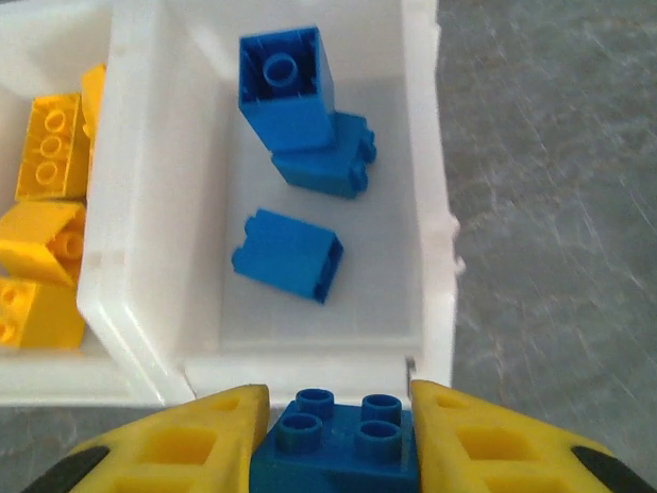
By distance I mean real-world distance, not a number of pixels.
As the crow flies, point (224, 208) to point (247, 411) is 16.8cm.
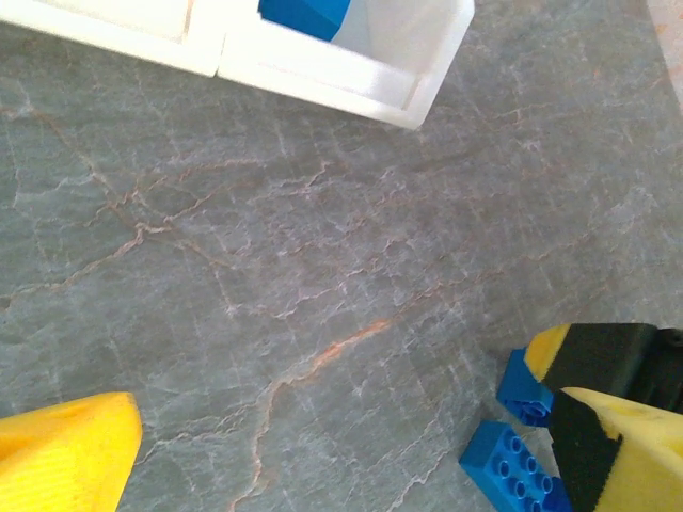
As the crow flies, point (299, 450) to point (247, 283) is 8.3cm.
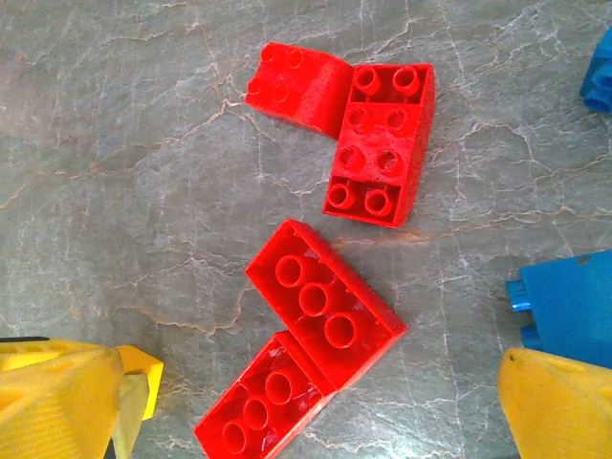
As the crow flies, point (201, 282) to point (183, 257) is 2.0cm.
